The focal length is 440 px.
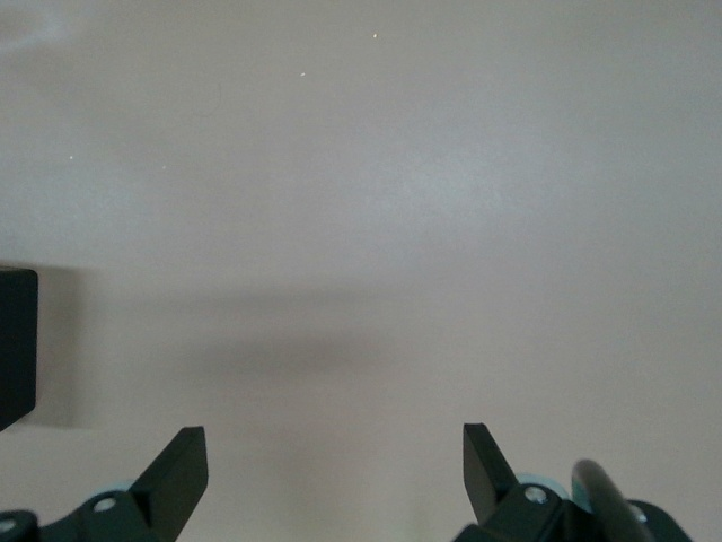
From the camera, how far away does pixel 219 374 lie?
0.66 m

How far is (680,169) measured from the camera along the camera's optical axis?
1.978ft

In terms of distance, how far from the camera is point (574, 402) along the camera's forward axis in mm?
641

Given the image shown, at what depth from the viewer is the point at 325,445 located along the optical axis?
0.66m

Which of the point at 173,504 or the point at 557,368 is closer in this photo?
the point at 173,504

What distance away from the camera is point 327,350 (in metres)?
0.65

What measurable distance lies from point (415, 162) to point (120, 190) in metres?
0.43

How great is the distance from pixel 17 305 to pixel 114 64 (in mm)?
366

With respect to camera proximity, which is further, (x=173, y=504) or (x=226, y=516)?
(x=226, y=516)

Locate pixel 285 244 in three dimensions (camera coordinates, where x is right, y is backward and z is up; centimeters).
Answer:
(-11.3, -63.5, 4.1)

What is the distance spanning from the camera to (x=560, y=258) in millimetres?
621

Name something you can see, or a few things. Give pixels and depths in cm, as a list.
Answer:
- box (14, 338): 60.2 cm

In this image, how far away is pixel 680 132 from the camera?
23.55 inches

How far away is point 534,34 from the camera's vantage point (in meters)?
0.59

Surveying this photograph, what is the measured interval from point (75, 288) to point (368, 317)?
0.45 meters

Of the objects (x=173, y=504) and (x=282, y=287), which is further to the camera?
(x=282, y=287)

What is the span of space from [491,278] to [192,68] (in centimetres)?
52.1

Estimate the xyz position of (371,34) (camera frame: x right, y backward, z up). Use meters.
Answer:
(0.011, -0.601, 0.330)
